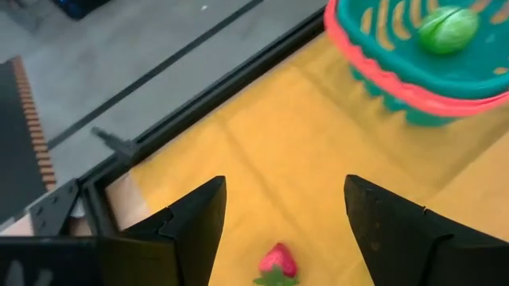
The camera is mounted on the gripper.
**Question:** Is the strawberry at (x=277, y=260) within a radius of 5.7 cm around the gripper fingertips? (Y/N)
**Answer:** N

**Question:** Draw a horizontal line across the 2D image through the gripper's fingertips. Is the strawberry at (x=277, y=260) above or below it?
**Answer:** below

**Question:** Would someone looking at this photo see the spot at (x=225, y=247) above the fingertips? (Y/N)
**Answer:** N

